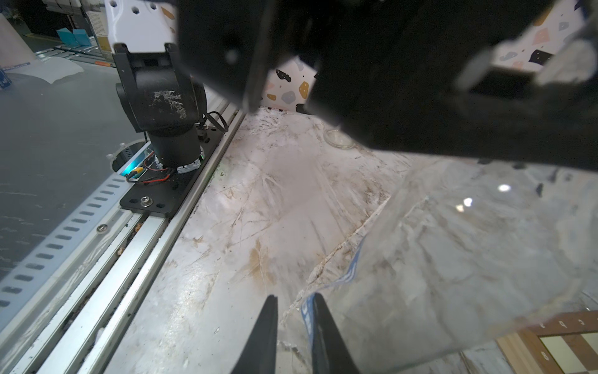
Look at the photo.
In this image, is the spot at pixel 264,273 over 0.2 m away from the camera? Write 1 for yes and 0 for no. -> 1
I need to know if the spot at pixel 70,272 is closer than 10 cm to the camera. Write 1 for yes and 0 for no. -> 0
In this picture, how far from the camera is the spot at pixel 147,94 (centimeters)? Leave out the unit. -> 22.7
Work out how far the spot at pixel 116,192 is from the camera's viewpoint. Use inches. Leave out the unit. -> 11.4
